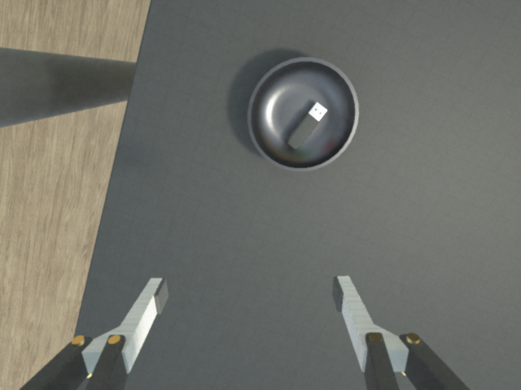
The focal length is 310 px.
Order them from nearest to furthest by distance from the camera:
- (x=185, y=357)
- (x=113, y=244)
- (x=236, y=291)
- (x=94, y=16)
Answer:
(x=113, y=244) < (x=236, y=291) < (x=185, y=357) < (x=94, y=16)

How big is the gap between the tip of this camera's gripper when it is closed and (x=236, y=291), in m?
0.198

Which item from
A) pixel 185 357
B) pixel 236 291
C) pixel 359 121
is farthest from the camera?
pixel 185 357

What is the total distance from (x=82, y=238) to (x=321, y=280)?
1197mm

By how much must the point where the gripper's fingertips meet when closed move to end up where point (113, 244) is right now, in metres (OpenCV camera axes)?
(-0.151, 0.002, 0.159)

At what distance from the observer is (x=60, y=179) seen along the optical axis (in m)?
1.159

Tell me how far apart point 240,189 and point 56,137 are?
3.541 feet

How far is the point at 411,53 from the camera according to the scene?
27.2cm

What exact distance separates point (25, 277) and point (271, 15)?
153.7cm

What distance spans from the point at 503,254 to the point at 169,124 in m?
0.391

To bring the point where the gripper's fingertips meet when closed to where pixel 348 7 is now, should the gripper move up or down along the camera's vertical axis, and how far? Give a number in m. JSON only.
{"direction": "up", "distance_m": 0.207}

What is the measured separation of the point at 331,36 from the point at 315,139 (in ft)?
0.291

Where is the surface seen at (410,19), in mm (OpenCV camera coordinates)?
(127, -150, 262)

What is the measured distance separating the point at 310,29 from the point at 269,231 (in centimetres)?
19.5

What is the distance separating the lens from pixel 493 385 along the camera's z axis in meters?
0.433

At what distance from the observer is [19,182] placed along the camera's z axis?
1.159m

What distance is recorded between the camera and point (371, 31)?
265mm

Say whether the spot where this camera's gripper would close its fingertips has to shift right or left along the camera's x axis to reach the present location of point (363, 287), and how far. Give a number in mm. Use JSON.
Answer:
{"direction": "right", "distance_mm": 127}

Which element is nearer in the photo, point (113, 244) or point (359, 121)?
point (359, 121)

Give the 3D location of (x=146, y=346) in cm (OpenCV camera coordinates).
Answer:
(-14.1, 18.9, 38.4)

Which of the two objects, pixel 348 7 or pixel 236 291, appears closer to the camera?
pixel 348 7

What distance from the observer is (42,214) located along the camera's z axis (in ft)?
3.960

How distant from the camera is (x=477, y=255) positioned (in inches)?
13.86

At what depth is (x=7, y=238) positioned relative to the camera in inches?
48.80

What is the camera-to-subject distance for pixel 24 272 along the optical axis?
51.18 inches

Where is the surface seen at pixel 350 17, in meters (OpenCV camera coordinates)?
(0.076, -0.150, 0.260)
